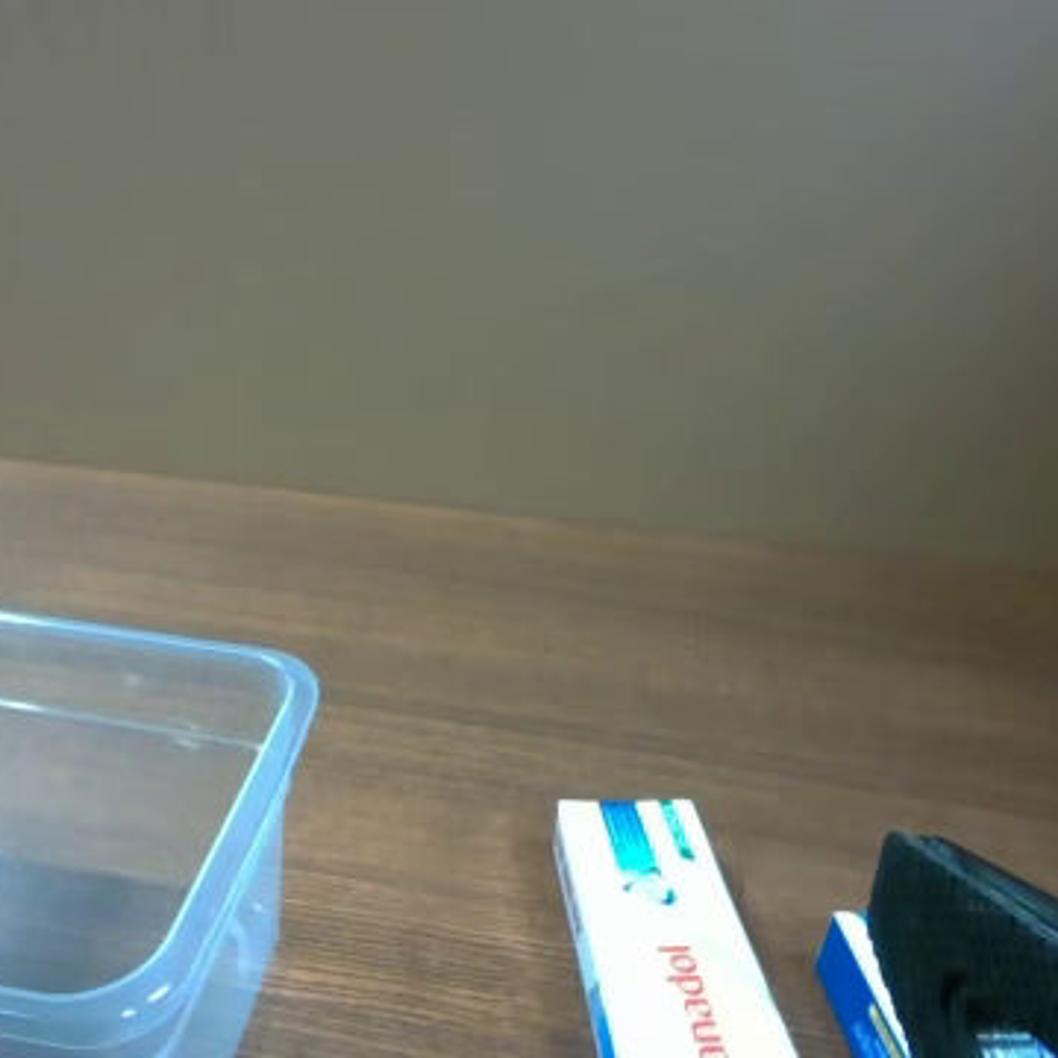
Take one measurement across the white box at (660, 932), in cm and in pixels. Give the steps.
True size ~ 5.4 cm
Opposite edges: (576, 951), (737, 916)
Size in pixels = sqrt((737 - 576)**2 + (951 - 916)**2) = 165 px
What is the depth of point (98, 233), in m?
0.59
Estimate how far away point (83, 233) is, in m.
0.59
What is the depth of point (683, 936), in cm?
30.1
